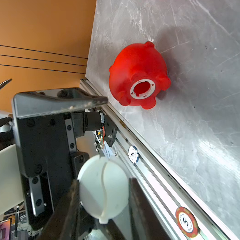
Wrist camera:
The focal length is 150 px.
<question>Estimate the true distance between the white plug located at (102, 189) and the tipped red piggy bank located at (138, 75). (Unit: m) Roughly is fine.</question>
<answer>It comes to 0.19 meters.</answer>
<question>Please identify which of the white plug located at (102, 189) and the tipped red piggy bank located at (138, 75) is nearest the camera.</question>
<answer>The white plug, by the look of it.</answer>
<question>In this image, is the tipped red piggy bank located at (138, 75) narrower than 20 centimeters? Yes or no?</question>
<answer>Yes.</answer>
